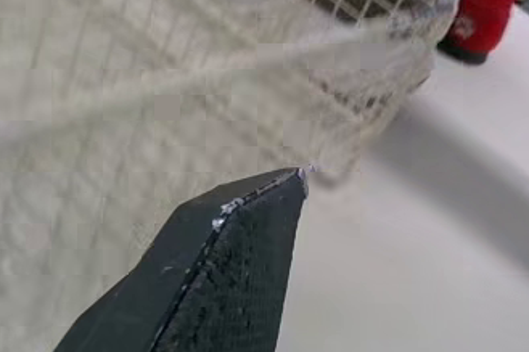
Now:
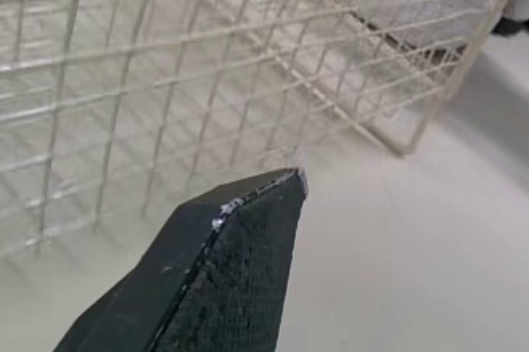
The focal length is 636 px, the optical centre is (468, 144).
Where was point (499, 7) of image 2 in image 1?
[426, 58]
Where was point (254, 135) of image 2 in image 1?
[199, 182]
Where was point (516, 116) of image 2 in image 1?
[435, 140]
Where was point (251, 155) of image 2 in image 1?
hidden
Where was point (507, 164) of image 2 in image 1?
[431, 189]
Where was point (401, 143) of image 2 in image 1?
[333, 176]
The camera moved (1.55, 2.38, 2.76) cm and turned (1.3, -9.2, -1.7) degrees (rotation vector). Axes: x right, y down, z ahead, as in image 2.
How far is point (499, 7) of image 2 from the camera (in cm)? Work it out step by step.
Match in image 1: (426, 58)
Lens distortion: small
Without the rotation = (426, 58) rotated by (-1.3, 9.2, 1.7) degrees = (531, 73)
Disparity in y = 73 - 7 = 66 px
Pixels from centre = 73 - 144 = -71 px
Depth = (focal length × move down - pixels from centre × move ahead) / disparity = (636 × 2.38 - (-71) × 2.76) / 66 = (1513.68 - (-195.96)) / 66 = 1709.64 / 66 = 25.9 cm
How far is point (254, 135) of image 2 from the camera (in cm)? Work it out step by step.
Match in image 1: (199, 182)
Lens distortion: small
Without the rotation = (199, 182) rotated by (-1.3, 9.2, 1.7) degrees = (311, 188)
Disparity in x = 311 - 254 = 57 px
Pixels from centre = 311 - 468 = -157 px
Depth = (focal length × move right - pixels from centre × move ahead) / disparity = (636 × 1.55 - (-157) × 2.76) / 57 = (985.8 - (-433.32)) / 57 = 1419.12 / 57 = 24.9 cm
